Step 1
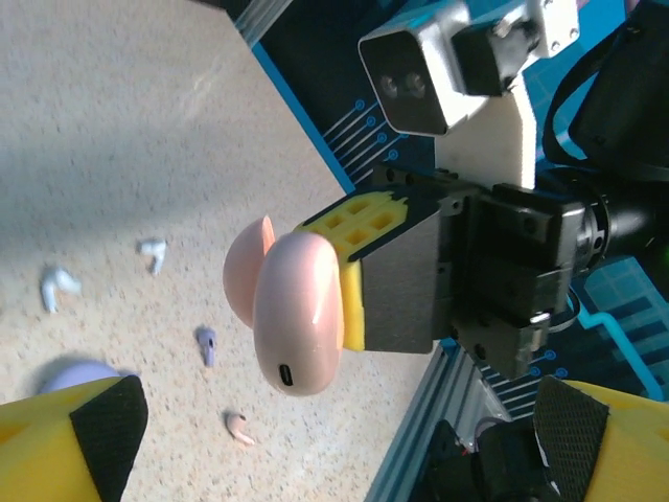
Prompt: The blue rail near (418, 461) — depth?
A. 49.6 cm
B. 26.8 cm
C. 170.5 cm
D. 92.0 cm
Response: A.

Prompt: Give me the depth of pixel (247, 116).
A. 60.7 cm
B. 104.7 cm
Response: A.

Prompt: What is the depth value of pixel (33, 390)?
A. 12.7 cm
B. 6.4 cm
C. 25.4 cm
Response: C.

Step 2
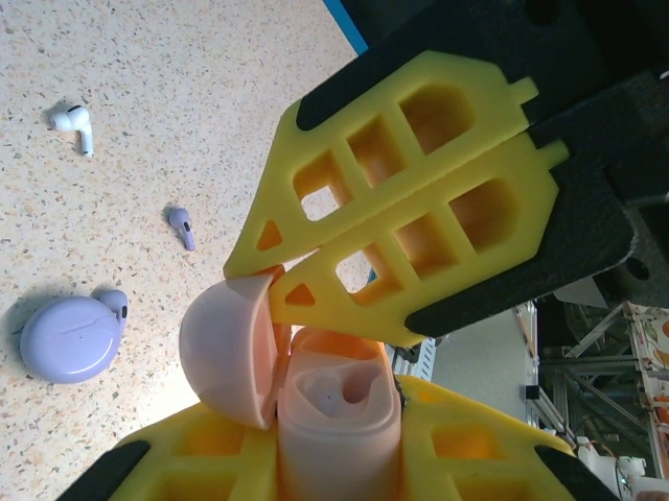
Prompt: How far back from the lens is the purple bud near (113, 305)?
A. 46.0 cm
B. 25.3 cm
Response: B.

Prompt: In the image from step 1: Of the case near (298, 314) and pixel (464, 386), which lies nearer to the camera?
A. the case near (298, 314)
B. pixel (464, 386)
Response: A.

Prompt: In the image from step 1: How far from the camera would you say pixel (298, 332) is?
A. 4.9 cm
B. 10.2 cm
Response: B.

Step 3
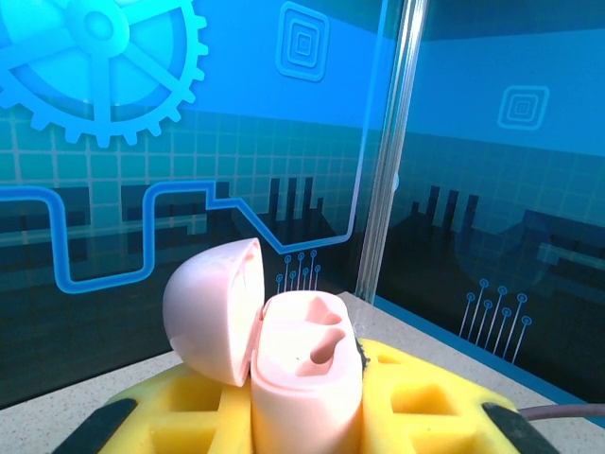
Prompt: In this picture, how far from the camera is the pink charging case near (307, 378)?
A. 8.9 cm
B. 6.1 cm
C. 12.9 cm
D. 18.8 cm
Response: B.

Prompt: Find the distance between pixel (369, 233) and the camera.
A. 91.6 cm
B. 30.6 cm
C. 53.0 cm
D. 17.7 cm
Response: A.

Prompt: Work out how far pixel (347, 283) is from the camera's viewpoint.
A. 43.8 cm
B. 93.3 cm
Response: B.

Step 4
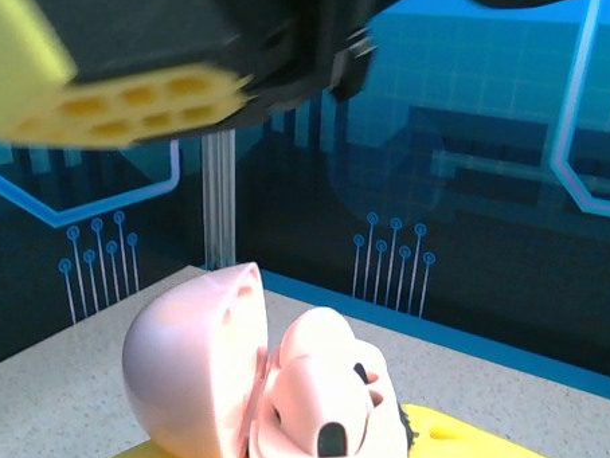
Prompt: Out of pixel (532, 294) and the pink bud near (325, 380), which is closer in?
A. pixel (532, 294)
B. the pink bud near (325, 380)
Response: B.

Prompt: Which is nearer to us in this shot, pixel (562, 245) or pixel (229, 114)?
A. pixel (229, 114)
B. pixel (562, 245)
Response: A.

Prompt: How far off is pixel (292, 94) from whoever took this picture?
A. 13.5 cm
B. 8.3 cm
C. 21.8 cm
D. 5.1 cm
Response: A.

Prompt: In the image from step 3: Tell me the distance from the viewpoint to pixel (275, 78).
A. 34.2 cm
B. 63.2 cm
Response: B.

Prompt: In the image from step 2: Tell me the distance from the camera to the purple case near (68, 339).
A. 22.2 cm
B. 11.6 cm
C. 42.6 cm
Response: A.

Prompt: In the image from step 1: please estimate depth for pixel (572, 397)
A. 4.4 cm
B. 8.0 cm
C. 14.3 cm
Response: B.

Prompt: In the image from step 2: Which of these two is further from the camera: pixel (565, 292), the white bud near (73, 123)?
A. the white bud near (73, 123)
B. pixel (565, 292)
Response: A.

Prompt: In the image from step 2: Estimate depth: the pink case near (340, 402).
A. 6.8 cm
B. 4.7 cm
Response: A.

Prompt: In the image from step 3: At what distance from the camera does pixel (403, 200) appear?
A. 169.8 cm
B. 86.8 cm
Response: B.

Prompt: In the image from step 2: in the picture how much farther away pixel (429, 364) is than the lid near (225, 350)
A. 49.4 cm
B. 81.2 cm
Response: A.

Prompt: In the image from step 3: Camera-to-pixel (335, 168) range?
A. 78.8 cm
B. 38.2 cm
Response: A.

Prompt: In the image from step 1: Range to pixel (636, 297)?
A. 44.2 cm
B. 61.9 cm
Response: B.

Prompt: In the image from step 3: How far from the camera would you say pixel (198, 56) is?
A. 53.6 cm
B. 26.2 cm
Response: A.

